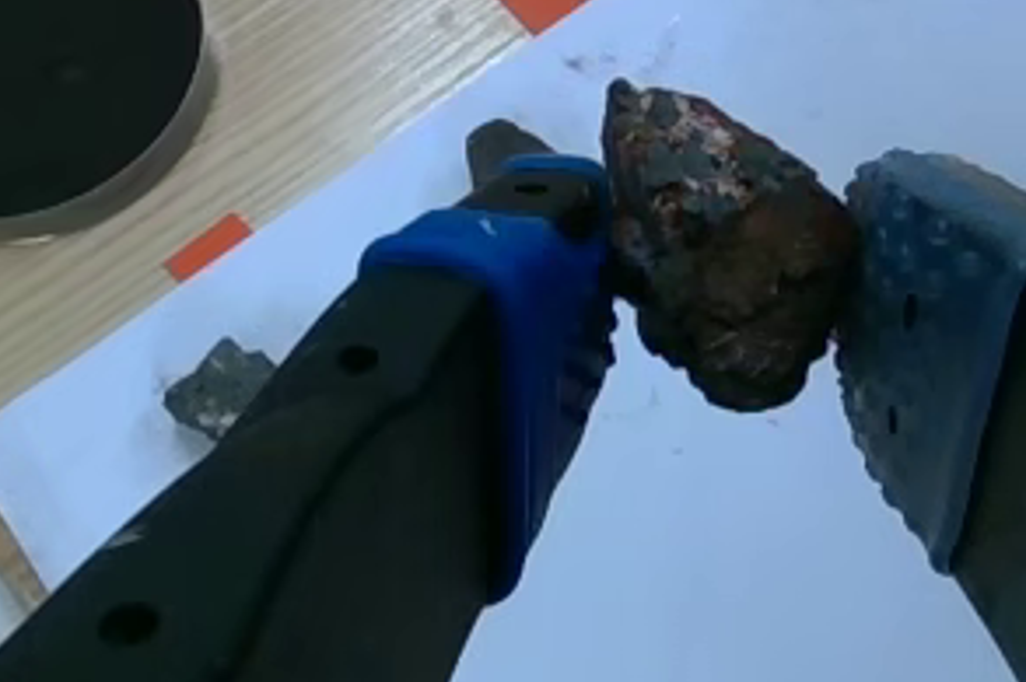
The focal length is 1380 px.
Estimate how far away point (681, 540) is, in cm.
28.2
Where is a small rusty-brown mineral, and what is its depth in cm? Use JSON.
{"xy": [733, 246], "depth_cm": 13.9}
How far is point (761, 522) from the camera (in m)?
0.284
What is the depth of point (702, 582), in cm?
27.9
